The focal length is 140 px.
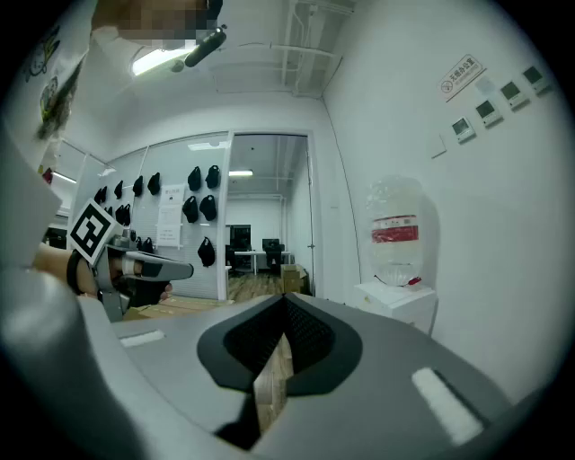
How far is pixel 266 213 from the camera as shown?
4695 millimetres

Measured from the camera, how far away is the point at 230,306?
77mm

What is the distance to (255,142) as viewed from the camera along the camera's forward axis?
2.862 metres

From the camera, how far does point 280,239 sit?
181.77 inches

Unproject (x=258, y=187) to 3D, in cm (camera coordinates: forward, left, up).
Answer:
(444.1, 98.1, 133.6)

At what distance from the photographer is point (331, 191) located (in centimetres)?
135.0

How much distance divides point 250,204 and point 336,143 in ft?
12.619

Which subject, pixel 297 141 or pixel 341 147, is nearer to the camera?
pixel 341 147

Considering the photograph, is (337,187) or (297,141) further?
(297,141)

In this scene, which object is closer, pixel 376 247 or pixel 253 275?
pixel 376 247

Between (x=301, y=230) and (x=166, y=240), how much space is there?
2.499m

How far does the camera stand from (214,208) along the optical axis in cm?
116.1

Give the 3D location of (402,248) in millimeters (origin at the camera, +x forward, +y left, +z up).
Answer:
(426, -437, -82)

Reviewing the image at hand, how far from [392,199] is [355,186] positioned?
67.0cm

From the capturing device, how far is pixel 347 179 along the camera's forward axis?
3.827ft

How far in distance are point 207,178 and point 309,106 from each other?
5.349 ft

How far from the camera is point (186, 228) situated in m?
1.147

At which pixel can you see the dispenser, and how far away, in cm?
[401, 302], 37.0 cm
